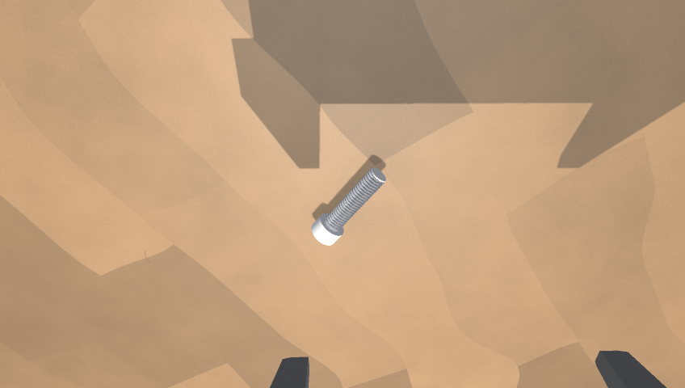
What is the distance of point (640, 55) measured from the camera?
14.2cm

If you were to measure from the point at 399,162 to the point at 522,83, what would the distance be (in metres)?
0.053

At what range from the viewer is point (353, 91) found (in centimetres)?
15.2

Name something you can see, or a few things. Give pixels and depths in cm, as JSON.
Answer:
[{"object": "bolt", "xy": [346, 208], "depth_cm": 17.0}]

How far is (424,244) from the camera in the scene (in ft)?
0.628

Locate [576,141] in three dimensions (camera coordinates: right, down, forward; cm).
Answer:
(9.0, -2.0, 16.0)

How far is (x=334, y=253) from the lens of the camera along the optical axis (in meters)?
0.196

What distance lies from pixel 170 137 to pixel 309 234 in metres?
0.071

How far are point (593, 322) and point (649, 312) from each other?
0.027m

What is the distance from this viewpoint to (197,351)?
0.790 ft

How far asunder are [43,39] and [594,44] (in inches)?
7.42

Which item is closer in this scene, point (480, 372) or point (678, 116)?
point (678, 116)

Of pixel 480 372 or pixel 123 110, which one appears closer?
pixel 123 110

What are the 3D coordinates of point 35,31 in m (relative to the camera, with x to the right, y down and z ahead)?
(-0.105, -0.056, 0.142)

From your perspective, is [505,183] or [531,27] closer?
[531,27]

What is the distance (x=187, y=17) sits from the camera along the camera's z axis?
5.46 inches

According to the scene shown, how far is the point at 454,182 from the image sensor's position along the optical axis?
0.172 meters

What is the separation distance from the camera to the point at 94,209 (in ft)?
0.606
